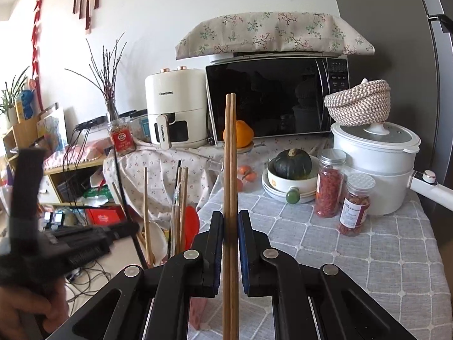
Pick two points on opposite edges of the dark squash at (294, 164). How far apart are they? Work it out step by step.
True size ≈ 9.9 cm
Edges: (273, 164), (312, 164)
Size in the image = 312 - 273 = 39 px
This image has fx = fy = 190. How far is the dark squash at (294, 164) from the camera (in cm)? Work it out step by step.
Depth = focal length × true size / size in the image = 190 × 9.9 / 39 = 48.2 cm
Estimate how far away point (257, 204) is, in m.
0.481
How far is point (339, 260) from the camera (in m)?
0.282
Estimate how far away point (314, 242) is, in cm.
33.8
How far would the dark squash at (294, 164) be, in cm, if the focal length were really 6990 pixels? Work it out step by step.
Depth = focal length × true size / size in the image = 6990 × 9.9 / 39 = 1774.4 cm
